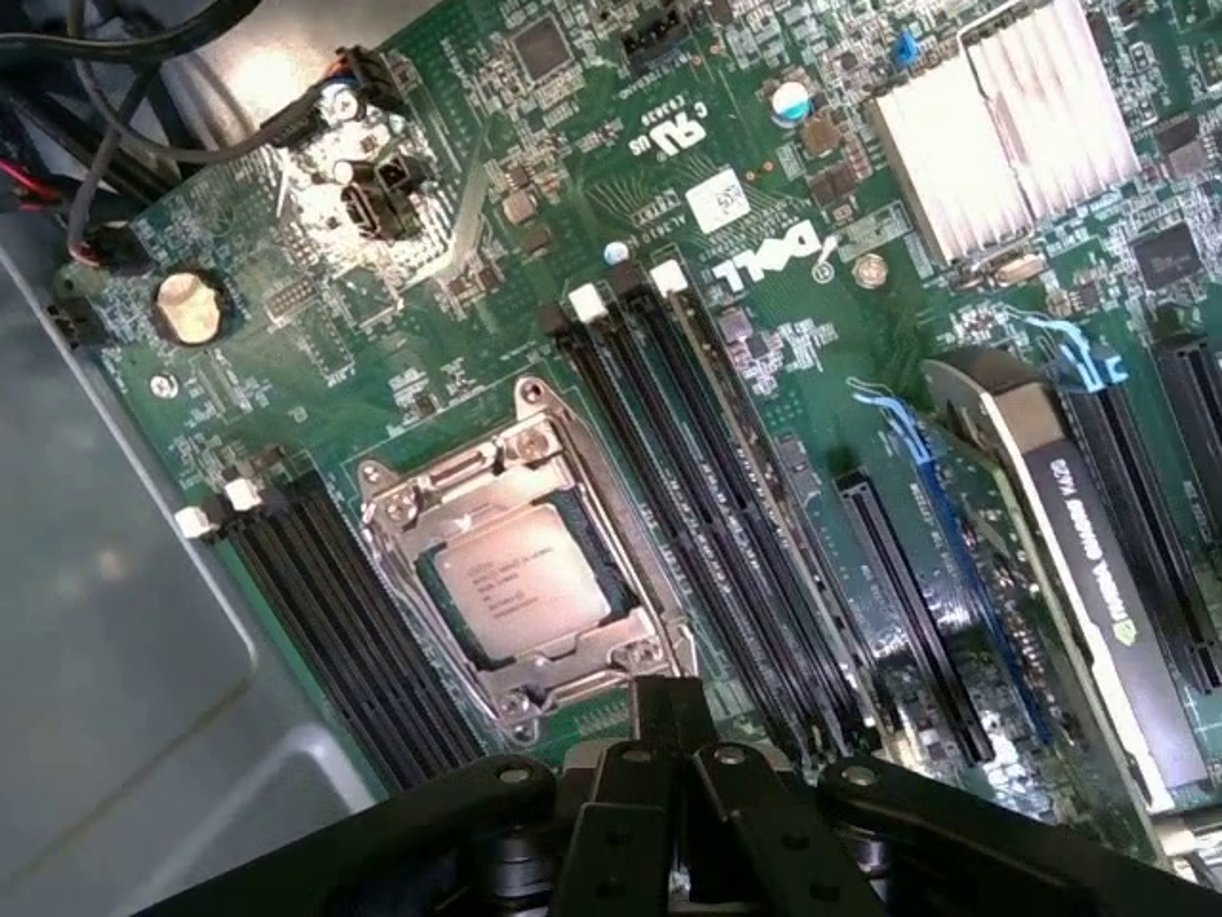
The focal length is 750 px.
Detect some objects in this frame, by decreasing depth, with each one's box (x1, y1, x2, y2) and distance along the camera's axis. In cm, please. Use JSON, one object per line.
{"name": "black RAM slot", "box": [225, 474, 481, 791], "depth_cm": 23.3}
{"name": "silver CPU processor", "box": [359, 378, 695, 745], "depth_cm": 21.4}
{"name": "black PCIe slot", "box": [598, 317, 832, 739], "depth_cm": 21.3}
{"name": "black PCIe slot", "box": [621, 283, 874, 749], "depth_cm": 21.1}
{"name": "green motherboard", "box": [55, 0, 1222, 860], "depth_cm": 20.4}
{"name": "black PCIe slot", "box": [838, 472, 993, 762], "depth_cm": 19.7}
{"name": "black cable", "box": [67, 0, 321, 164], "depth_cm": 19.4}
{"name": "black PCIe slot", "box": [548, 319, 806, 760], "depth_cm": 19.0}
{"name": "black cable", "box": [67, 69, 157, 258], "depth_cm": 18.7}
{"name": "black PCIe slot", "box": [1067, 386, 1222, 693], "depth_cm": 18.0}
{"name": "black RAM slot", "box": [1157, 334, 1222, 535], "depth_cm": 17.3}
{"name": "black cable", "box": [0, 0, 262, 65], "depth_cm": 15.7}

